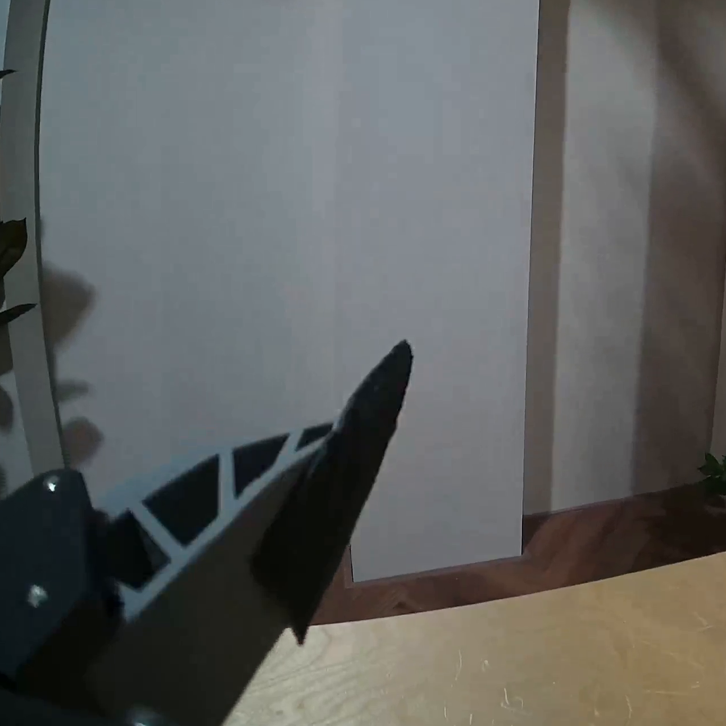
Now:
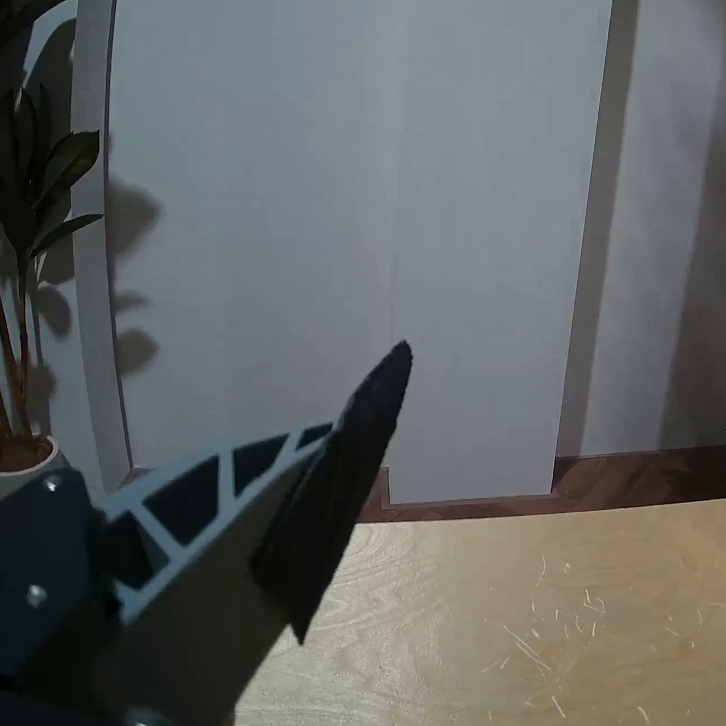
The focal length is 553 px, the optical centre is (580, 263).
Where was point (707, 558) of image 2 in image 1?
[641, 639]
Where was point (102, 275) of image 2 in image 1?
[42, 364]
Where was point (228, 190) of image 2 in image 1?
[161, 268]
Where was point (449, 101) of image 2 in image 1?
[379, 162]
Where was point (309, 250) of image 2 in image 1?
[248, 324]
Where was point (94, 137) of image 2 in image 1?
[21, 225]
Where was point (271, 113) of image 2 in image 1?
[200, 187]
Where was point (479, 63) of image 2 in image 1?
[407, 122]
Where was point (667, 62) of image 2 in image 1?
[600, 105]
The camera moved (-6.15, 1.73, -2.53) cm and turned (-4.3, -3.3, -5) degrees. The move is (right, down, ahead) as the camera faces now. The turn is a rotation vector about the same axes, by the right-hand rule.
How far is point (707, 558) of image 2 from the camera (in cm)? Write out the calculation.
In image 1: (641, 639)
Lens distortion: too large to triangulate
Depth by eye: about 45.7 cm
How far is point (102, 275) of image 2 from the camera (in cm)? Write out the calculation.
In image 1: (42, 364)
Lens distortion: too large to triangulate
Depth by eye: about 131.2 cm
